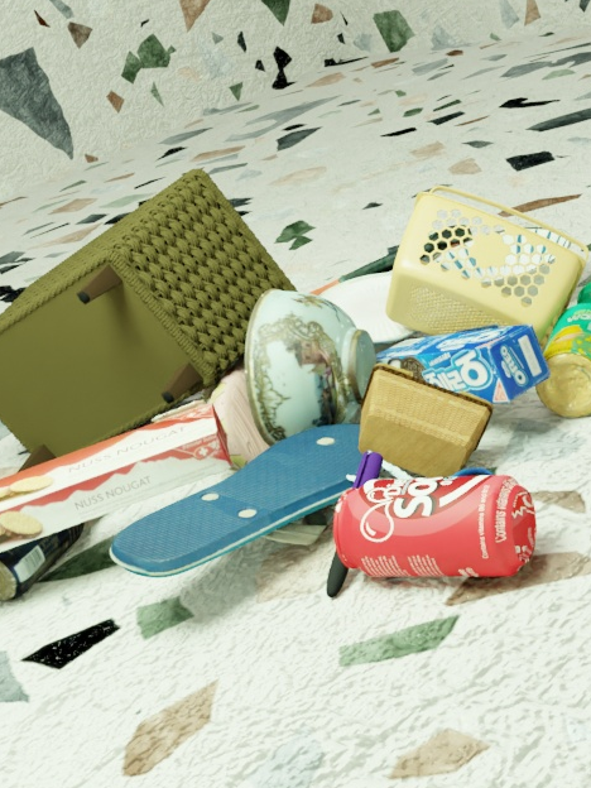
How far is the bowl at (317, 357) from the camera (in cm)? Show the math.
Opposite edges: (275, 288), (275, 442)
True size ≈ 15.0 cm
Size in the image = 442 − 288 = 154 px
Focal length ≈ 1160 px
Depth = focal length × true size ÷ size in the image = 1160 × 15.0 ÷ 154 = 113.0 cm
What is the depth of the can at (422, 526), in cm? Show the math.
Opposite edges: (333, 528), (536, 525)
True size ≈ 15.4 cm
Size in the image = √((536 − 333)² + (528 − 525)²) = 203 px
Depth = focal length × true size ÷ size in the image = 1160 × 15.4 ÷ 203 = 88.0 cm
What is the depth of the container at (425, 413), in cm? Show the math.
Opposite edges: (362, 404), (476, 448)
True size ≈ 10.7 cm
Size in the image = √((476 − 362)² + (448 − 404)²) = 122 px
Depth = focal length × true size ÷ size in the image = 1160 × 10.7 ÷ 122 = 101.7 cm
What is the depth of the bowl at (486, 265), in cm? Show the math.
Opposite edges: (409, 272), (582, 272)
True size ≈ 20.1 cm
Size in the image = 582 − 409 = 173 px
Depth = focal length × true size ÷ size in the image = 1160 × 20.1 ÷ 173 = 134.8 cm
